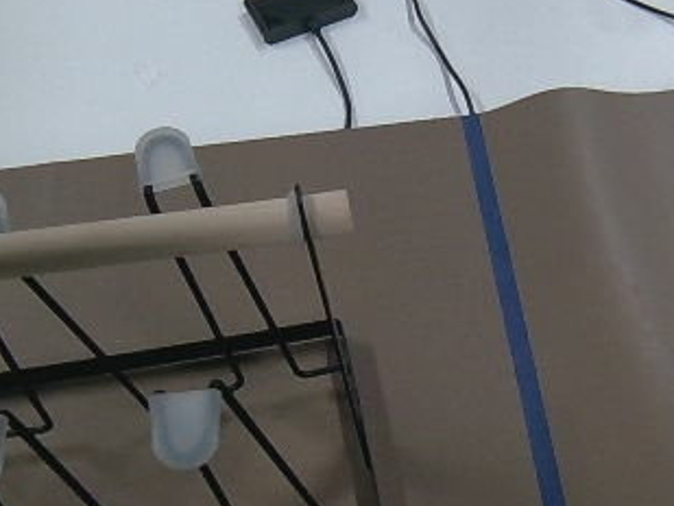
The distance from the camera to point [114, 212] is 55.9 cm.
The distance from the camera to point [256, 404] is 47.6 cm.
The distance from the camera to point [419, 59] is 75.3 cm.
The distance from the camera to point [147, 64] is 77.7 cm.
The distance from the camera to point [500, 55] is 74.8 cm.
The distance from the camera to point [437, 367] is 47.8 cm.
